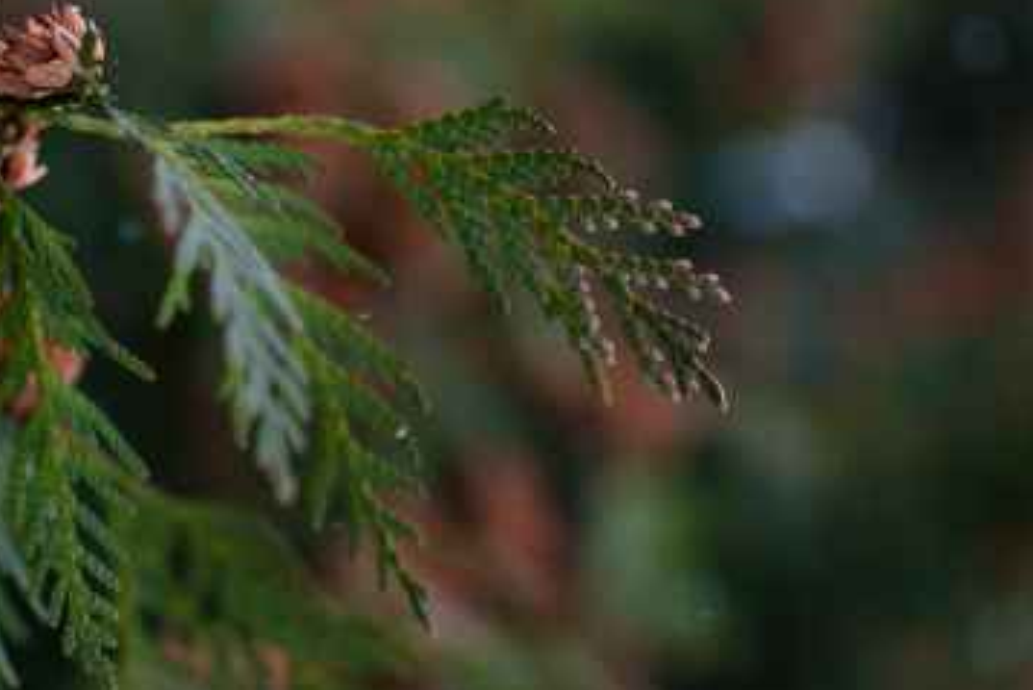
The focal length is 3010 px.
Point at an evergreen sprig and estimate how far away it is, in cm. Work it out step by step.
Position in the image: (538, 229)
Endpoints: (186, 125), (722, 385)
Span in the image = √((722 - 186)² + (385 - 125)²) = 596 px
Actual span ≈ 8.6 cm
Distance = focal length · actual span / span in the image = 3010 · 8.6 / 596 = 43.4 cm
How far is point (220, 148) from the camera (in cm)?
43.6
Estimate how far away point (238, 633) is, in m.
0.551
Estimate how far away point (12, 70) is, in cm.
42.2
